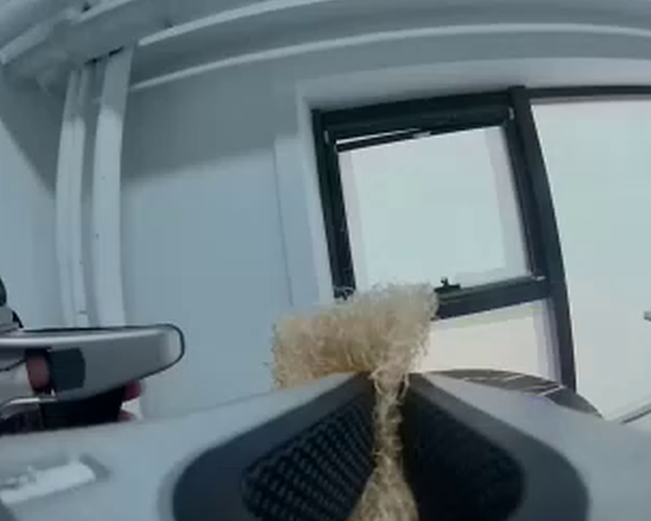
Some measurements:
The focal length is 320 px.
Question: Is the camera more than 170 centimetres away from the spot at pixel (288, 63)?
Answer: no

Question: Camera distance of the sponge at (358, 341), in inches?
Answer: roughly 4.3 inches

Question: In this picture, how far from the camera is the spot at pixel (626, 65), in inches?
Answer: roughly 33.8 inches

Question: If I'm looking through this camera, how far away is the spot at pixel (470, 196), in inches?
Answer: roughly 50.9 inches

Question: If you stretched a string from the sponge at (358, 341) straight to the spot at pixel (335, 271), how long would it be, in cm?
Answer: roughly 119.0 centimetres

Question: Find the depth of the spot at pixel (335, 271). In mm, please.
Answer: roughly 1299 millimetres

